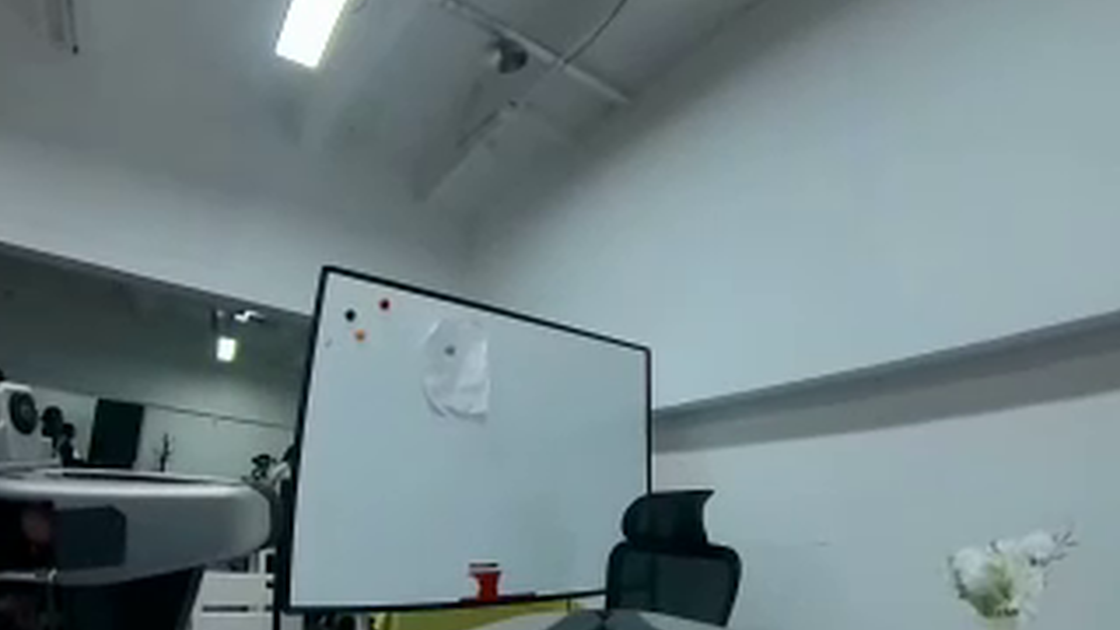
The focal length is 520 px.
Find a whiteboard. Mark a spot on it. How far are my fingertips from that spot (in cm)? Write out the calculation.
Where the fingertips would meet: pixel (582, 608), depth ~ 10.7 cm
Whiteboard: pixel (463, 435), depth ~ 149.6 cm
Forward = object depth - fingertip depth = 149.6 - 10.7 = 138.9 cm
Right of the fingertips ~ -43.4 cm
Down from the fingertips ~ 16.7 cm
Distance = sqrt(forward**2 + right**2 + down**2) = sqrt(138.9**2 + (-43.4)**2 + 16.7**2) = 146.5 cm
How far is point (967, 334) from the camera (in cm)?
118.9
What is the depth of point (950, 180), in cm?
127.5
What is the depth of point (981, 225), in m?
1.194
